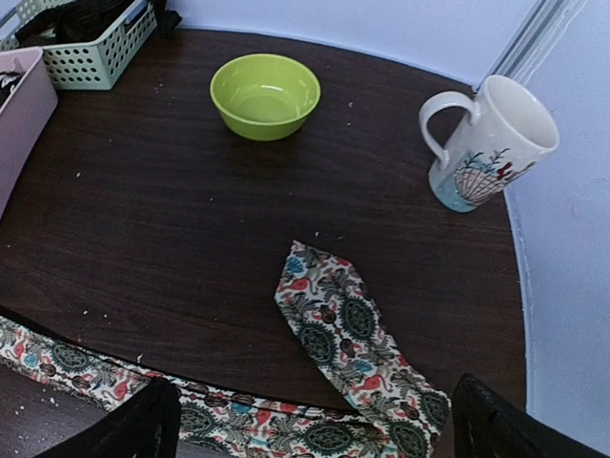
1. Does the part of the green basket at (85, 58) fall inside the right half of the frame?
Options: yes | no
no
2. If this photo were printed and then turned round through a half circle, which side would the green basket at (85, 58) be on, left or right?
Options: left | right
right
